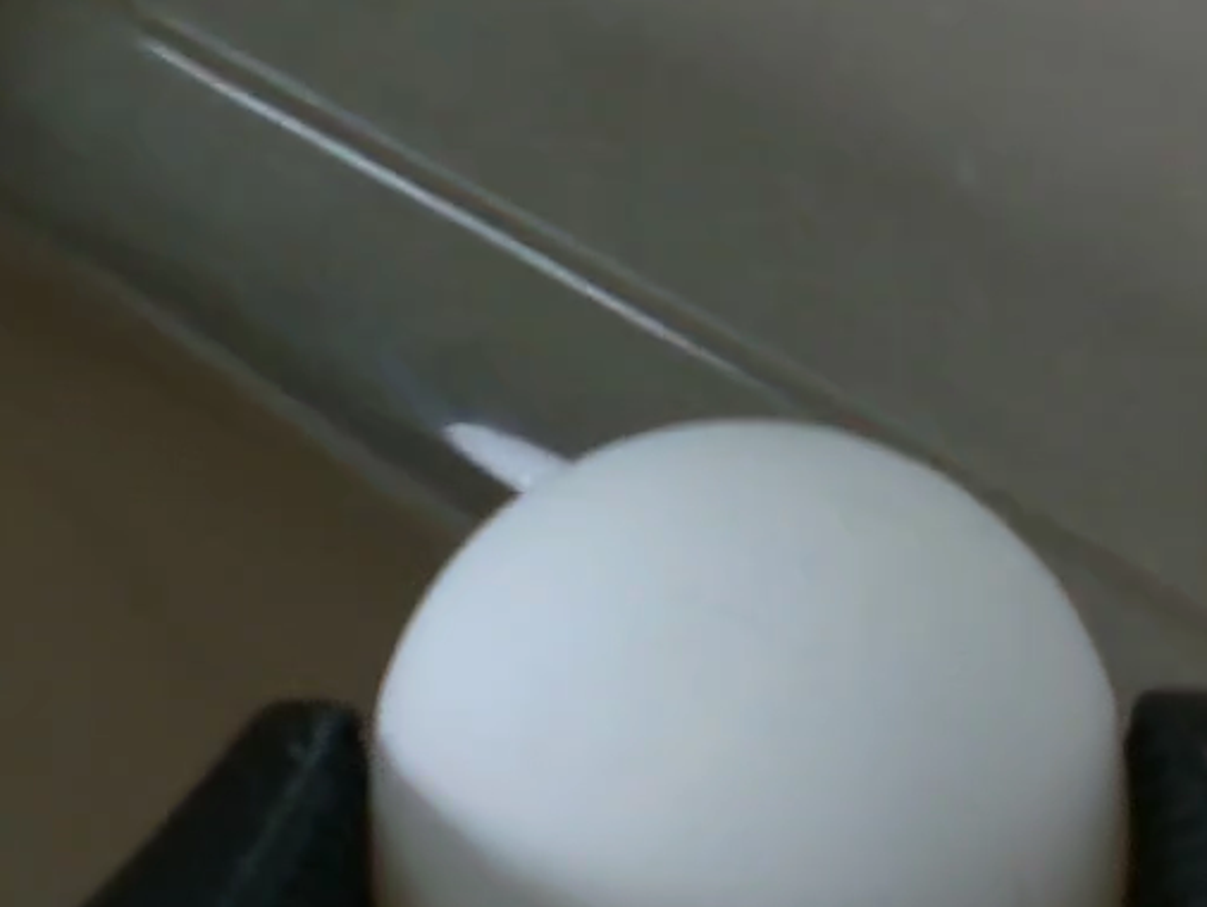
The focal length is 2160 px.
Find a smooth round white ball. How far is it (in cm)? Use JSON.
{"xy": [747, 764], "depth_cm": 9.3}
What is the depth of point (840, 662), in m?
0.094
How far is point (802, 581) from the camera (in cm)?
9.6
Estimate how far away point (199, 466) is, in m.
0.240
